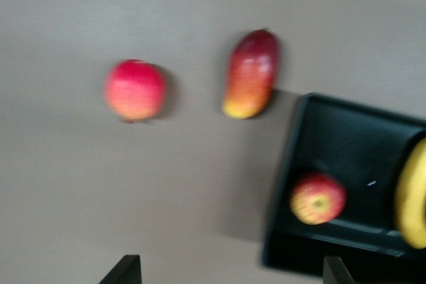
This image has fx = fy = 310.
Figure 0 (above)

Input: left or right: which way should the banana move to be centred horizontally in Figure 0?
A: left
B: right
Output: A: left
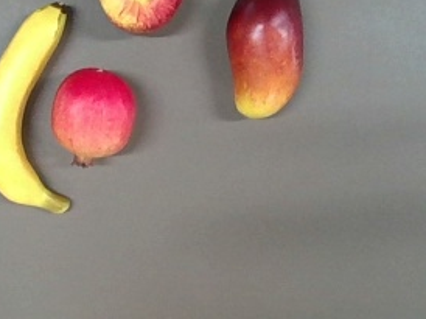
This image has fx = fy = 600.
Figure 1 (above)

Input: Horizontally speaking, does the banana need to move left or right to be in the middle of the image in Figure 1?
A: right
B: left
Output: A: right
